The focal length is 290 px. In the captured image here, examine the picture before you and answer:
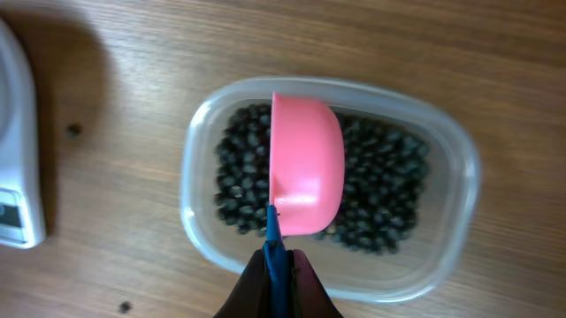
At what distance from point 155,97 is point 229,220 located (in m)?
0.126

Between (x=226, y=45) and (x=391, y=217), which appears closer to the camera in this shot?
(x=391, y=217)

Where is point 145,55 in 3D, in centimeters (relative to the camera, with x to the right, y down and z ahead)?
(-11.1, -8.5, 23.5)

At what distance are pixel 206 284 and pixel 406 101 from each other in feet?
0.764

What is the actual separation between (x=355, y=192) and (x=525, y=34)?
0.518 feet

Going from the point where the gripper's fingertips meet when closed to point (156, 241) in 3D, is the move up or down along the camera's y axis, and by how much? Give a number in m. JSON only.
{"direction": "down", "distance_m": 0.043}

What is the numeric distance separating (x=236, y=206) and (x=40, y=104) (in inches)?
8.42

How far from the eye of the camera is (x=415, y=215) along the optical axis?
0.616 feet

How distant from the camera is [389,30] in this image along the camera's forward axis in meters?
0.205

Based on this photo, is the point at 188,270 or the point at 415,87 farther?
the point at 188,270

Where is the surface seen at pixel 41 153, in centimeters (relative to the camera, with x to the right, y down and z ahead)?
(-22.4, -0.5, 26.6)

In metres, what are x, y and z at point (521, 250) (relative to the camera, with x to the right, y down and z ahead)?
(0.187, 0.071, 0.220)

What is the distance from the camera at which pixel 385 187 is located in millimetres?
190

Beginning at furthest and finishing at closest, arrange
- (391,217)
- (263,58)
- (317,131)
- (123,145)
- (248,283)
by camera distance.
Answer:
(123,145) → (263,58) → (391,217) → (317,131) → (248,283)

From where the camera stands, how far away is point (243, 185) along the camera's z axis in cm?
19.2

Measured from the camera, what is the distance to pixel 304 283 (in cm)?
6.8

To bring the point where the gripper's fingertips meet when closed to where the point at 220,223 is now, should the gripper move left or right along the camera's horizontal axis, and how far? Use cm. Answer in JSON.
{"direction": "left", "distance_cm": 3.9}

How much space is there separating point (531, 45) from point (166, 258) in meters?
0.335

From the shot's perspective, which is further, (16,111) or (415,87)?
(16,111)

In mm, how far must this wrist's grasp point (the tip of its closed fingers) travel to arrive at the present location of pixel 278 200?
34

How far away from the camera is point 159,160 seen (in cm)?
25.0

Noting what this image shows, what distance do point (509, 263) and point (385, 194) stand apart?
0.129m

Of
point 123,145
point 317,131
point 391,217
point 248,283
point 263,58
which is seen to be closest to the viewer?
point 248,283

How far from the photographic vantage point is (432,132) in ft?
0.503

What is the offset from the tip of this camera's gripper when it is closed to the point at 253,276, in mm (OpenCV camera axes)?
(-7, -5, -23)

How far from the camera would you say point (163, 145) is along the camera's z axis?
0.811ft

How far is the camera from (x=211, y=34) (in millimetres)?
224
